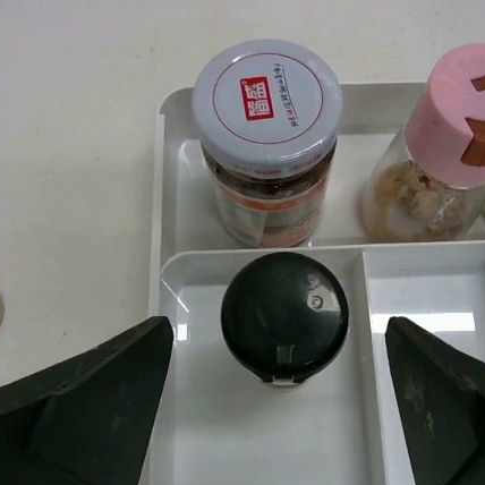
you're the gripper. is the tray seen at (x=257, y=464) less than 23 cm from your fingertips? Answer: yes
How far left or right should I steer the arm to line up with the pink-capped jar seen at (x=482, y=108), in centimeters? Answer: right: 7.7 cm
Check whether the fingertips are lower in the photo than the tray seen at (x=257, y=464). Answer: no
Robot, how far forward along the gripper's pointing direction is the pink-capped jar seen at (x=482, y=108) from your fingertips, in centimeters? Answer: 7.1 cm
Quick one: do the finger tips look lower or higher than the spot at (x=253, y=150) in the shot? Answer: lower
